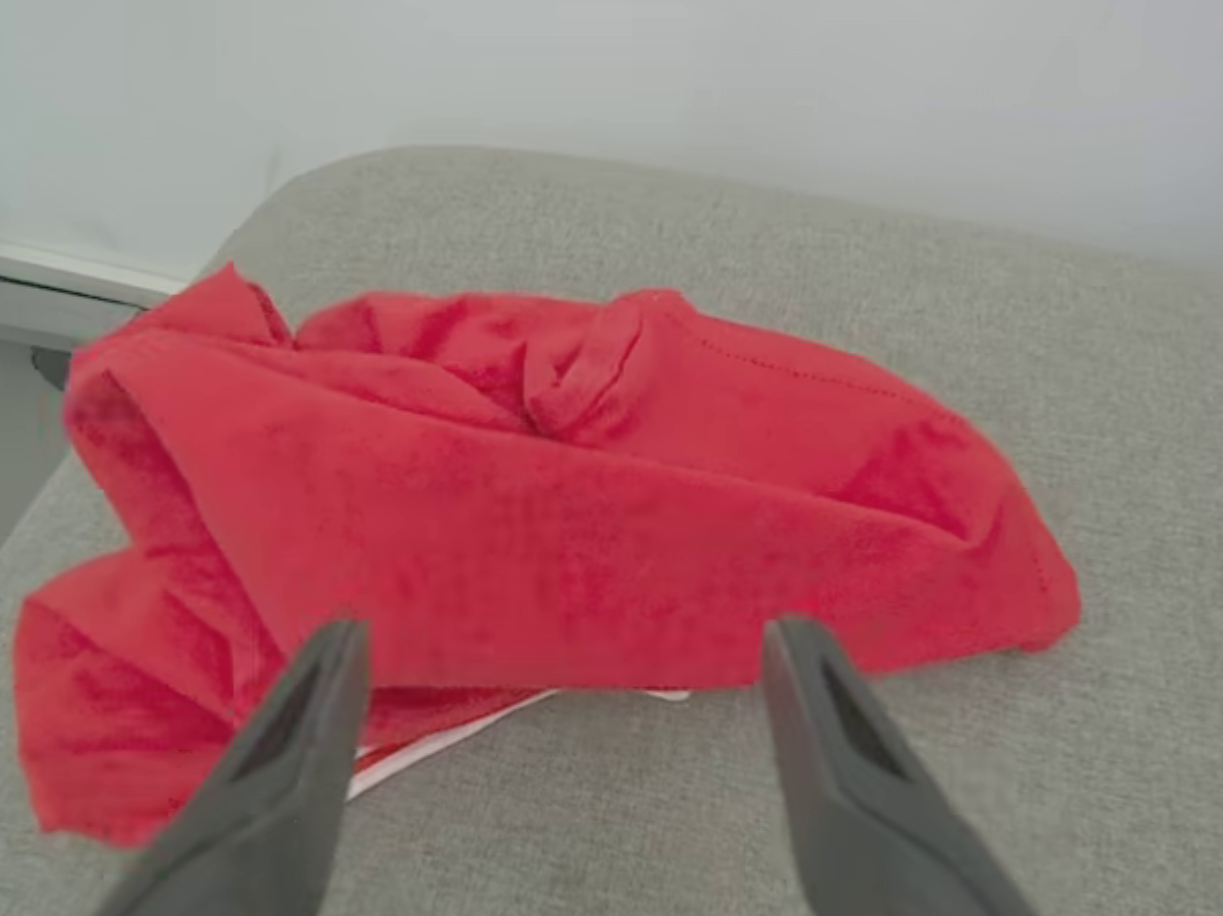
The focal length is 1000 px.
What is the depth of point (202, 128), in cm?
60.1
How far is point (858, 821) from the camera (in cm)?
7.7
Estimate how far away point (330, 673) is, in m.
0.10
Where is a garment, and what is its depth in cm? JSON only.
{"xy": [541, 490], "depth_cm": 19.4}
